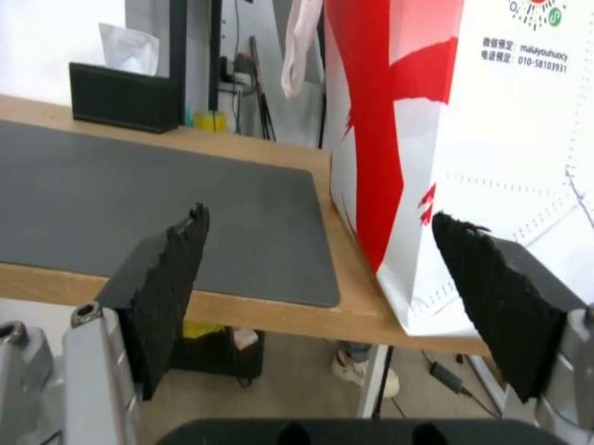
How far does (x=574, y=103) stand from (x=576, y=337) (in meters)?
0.191

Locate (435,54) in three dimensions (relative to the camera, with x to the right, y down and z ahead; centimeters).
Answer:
(9.4, -8.4, 19.8)

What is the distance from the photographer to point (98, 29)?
78.5 cm

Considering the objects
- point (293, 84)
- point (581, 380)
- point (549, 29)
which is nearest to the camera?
point (581, 380)

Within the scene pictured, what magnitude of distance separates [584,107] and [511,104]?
4.9 cm

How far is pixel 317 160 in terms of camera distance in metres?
0.711

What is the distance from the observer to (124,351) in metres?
0.072

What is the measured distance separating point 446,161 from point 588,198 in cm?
10.2

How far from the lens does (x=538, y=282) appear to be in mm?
82

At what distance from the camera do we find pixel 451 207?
211 millimetres

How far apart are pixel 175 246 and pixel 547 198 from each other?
241 mm

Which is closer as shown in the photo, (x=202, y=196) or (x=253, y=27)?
(x=202, y=196)

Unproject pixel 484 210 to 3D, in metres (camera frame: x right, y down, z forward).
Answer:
(0.134, -0.006, 0.209)

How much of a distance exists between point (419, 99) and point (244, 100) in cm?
225.1

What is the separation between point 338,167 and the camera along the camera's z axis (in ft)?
1.022

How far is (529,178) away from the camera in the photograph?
20.3 cm

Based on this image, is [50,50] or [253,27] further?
[253,27]

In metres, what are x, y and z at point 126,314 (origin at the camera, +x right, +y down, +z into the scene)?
(-0.042, 0.017, 0.074)

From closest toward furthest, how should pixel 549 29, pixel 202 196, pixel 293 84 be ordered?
pixel 549 29 → pixel 293 84 → pixel 202 196

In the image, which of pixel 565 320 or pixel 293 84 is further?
pixel 293 84

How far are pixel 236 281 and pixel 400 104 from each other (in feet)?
0.563

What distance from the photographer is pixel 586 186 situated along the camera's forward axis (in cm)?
20.4

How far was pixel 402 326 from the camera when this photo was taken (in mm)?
234
